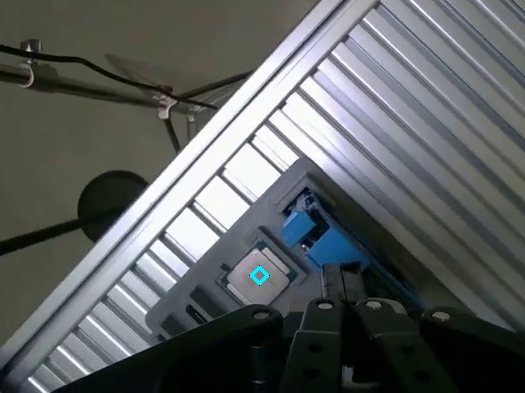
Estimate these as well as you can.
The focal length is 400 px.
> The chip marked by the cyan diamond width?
4.5 centimeters or so.
